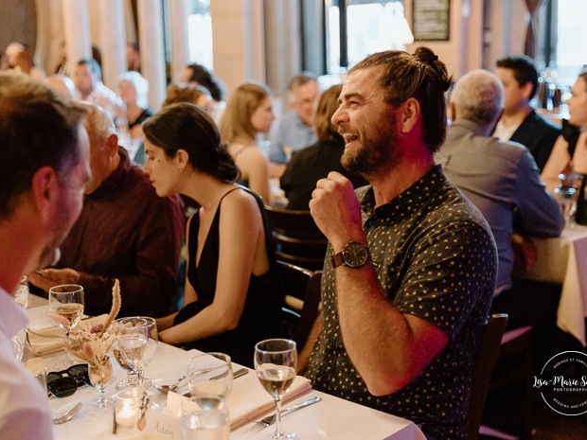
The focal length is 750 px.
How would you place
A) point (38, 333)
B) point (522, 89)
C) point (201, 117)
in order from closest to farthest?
1. point (38, 333)
2. point (201, 117)
3. point (522, 89)

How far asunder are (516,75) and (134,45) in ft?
27.7

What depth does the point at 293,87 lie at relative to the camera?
6591 millimetres

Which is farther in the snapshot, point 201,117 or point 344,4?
point 344,4

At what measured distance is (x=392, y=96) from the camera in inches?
74.7

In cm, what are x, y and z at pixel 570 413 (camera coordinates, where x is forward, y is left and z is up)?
(348, -129, -90)

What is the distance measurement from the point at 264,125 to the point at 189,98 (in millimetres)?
605

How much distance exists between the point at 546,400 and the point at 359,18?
7322 mm

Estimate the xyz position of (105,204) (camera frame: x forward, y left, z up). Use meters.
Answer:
(2.95, 0.74, 0.06)

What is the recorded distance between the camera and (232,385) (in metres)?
1.62

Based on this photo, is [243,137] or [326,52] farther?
[326,52]

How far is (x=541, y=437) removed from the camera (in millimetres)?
3279

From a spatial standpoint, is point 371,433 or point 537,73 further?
point 537,73

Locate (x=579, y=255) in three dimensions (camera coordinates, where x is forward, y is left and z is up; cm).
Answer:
(347, -133, -16)

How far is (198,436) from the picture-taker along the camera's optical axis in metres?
1.23

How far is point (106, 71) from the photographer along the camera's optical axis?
10.2 meters

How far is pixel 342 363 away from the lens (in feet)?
6.25

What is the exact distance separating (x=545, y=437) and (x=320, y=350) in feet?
5.65

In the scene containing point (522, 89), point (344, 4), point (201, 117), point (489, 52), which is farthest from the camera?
point (344, 4)

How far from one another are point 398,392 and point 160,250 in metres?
1.39

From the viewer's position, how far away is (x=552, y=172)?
457cm

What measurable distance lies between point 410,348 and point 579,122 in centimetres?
318

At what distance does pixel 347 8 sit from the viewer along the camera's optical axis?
10044mm
